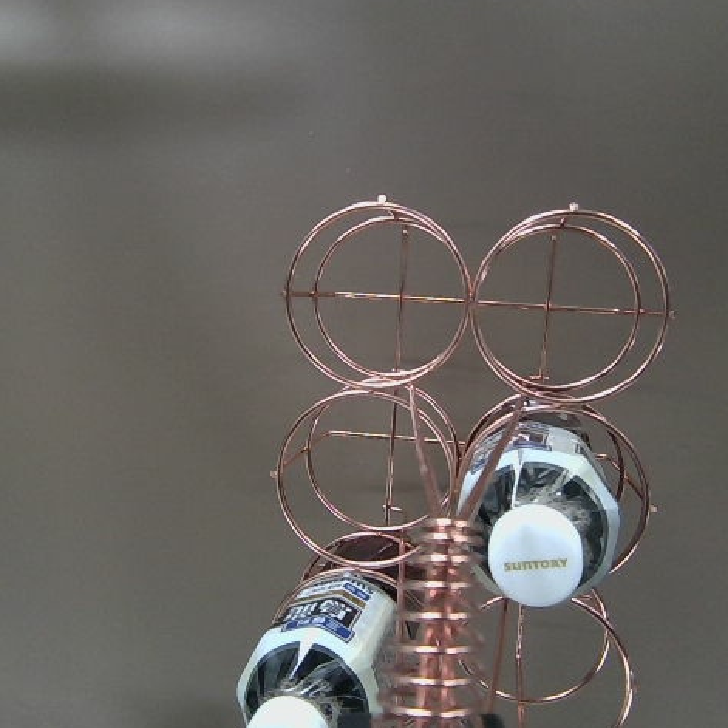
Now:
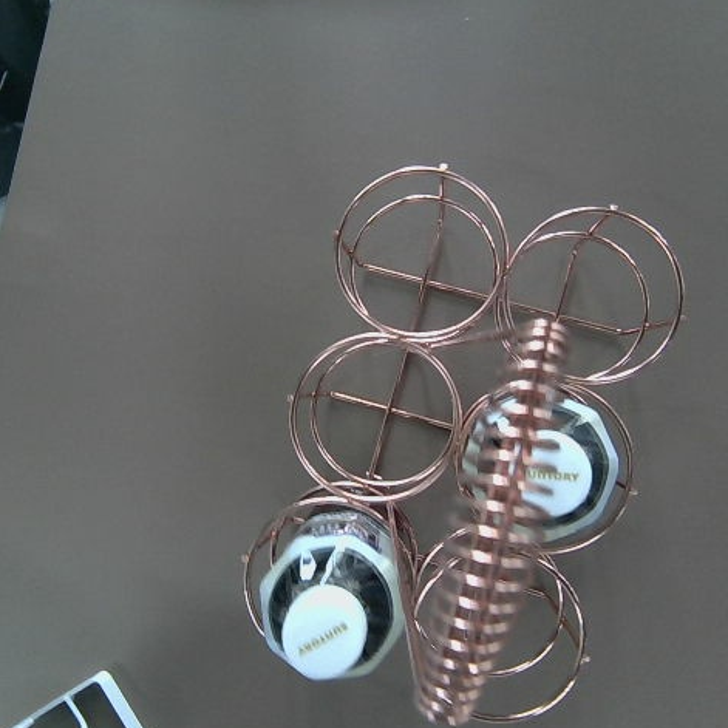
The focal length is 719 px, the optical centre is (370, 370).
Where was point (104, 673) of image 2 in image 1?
out of view
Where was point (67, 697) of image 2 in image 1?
out of view
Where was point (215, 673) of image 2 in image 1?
out of view
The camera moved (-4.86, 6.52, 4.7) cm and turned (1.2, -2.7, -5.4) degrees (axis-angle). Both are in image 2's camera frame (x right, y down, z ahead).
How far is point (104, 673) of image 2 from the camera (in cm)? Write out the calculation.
Same point in image 1: out of view, so can't triangulate
Depth by eye ≈ 49.2 cm
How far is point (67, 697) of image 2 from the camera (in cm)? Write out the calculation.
Same point in image 1: out of view, so can't triangulate
Depth by eye ≈ 49.2 cm
